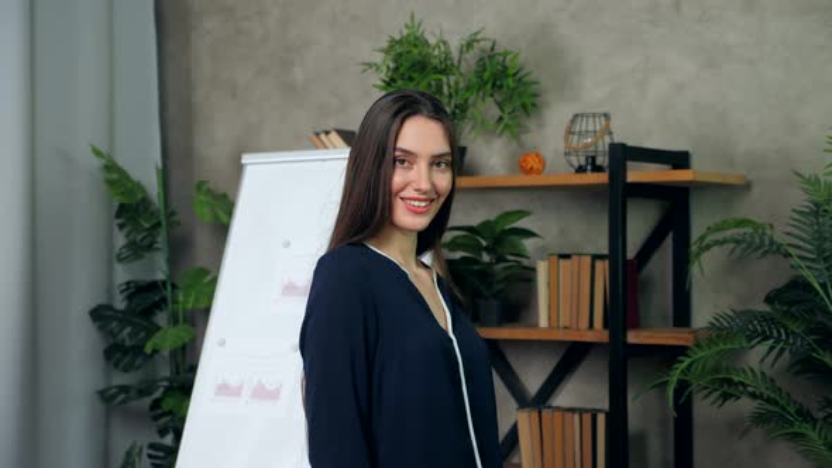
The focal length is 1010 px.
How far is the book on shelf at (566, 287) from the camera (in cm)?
324.8
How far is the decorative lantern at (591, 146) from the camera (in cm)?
333.0
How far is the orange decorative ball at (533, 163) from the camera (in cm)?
337.9
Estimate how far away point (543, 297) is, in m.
3.307
